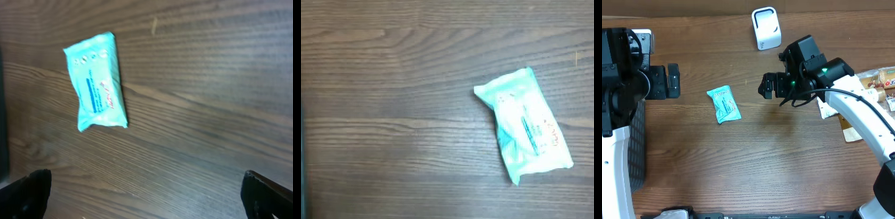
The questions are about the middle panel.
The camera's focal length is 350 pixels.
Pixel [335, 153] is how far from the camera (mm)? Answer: Roughly 437 mm.
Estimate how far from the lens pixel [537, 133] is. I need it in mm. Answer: Roughly 414 mm.
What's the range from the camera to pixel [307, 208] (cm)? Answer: Roughly 42.7 cm.
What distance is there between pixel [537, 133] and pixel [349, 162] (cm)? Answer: Roughly 23.4 cm.
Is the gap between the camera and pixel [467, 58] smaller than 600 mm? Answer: Yep.
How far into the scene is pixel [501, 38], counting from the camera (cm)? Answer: Roughly 46.5 cm.
